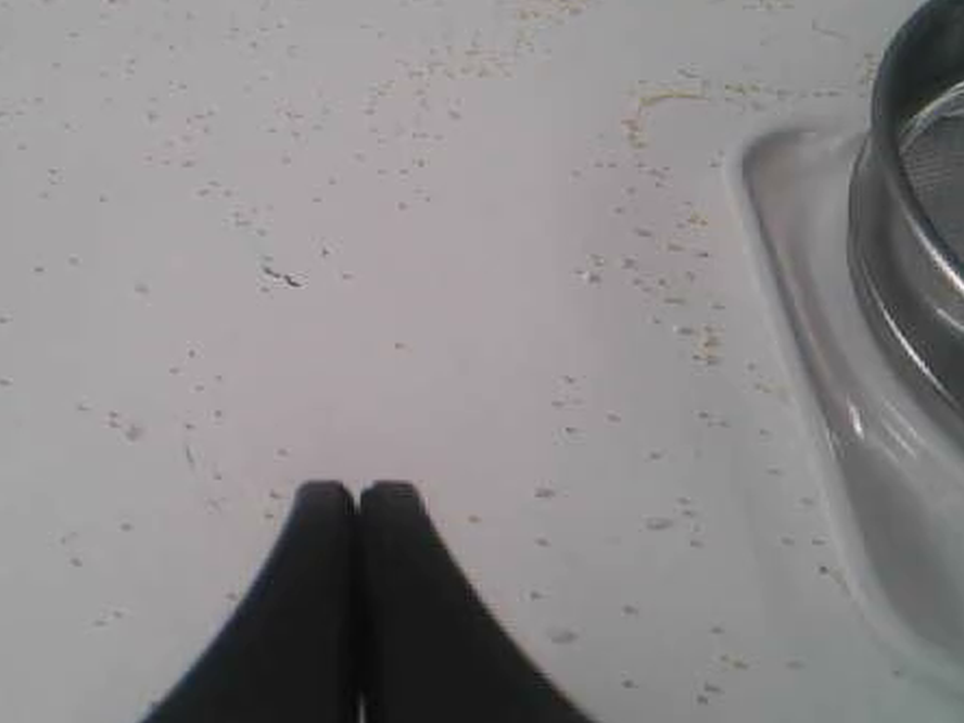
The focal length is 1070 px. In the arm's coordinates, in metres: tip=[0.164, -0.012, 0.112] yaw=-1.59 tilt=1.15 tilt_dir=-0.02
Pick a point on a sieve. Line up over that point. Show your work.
Sieve: pixel (928, 257)
Spot straight below the gripper: below the image
Error right in the image: about 0.133 m
Error up in the image: about 0.117 m
Image right, in the arm's axes = (cos(yaw), sin(yaw)) = (cos(-1.59), sin(-1.59)) = (-0.019, -1.000)
Image up, in the arm's axes = (-sin(yaw), cos(yaw)) = (1.000, -0.019)
Move = error right * image right + error up * image up = 0.133 * (-0.019, -1.000) + 0.117 * (1.000, -0.019) = (0.114, -0.135) m
Target = tip + move = (0.164, -0.012) + (0.114, -0.135) = (0.278, -0.147) m
Length of the move = sqrt(0.114^2 + (-0.135)^2) = 0.177 m
Lined up before the move (within 0.02 m)? 0.177 >= 0.02, so no
